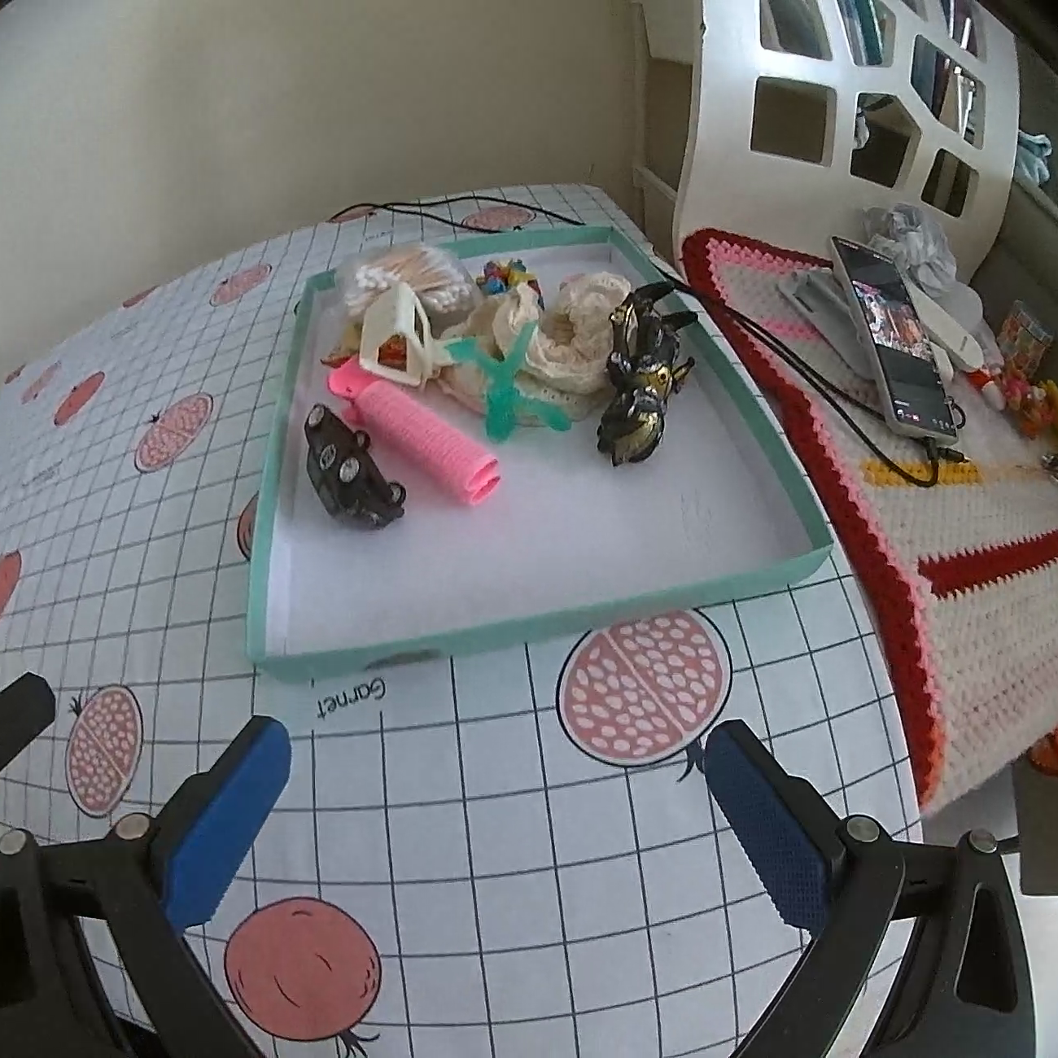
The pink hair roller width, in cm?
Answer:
Roughly 2 cm.
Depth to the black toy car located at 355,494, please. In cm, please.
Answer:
Roughly 20 cm.
